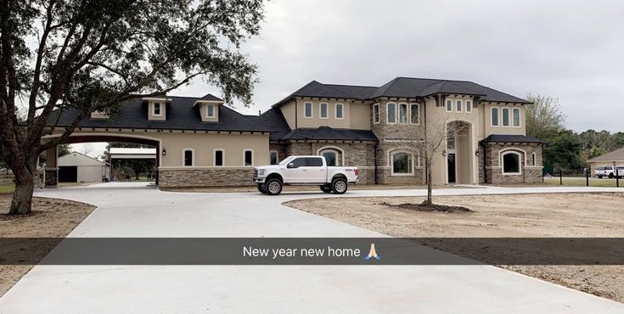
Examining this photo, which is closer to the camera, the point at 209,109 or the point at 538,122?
the point at 209,109

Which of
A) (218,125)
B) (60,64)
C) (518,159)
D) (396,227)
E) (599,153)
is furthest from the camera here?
(599,153)

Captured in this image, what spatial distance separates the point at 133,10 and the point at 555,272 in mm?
12142

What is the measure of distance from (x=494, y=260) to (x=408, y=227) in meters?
3.38

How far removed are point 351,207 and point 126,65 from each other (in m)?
9.34

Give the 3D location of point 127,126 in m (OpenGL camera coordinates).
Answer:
(-11.30, 1.90, -26.45)

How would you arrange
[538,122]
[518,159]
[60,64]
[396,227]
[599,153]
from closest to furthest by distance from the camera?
[396,227] < [60,64] < [518,159] < [538,122] < [599,153]

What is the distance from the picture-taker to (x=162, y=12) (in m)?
14.0

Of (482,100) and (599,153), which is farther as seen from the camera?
(599,153)

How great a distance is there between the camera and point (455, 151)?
34.1 meters

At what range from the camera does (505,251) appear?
715cm

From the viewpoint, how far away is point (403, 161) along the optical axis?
3250 centimetres

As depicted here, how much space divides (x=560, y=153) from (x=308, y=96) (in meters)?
40.1

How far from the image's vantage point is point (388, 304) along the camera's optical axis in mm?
4363

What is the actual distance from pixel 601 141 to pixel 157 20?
3416 inches

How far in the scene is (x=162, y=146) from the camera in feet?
89.1

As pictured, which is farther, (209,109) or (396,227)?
(209,109)

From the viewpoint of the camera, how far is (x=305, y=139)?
29594 millimetres

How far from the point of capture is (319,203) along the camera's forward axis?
51.6ft

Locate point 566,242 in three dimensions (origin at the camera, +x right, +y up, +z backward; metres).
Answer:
(4.91, -1.64, -8.31)

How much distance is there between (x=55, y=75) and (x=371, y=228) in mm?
11133

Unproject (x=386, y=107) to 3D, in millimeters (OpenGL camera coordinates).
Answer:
(5524, 3672, -31891)

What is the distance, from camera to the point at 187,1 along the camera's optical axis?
46.8ft
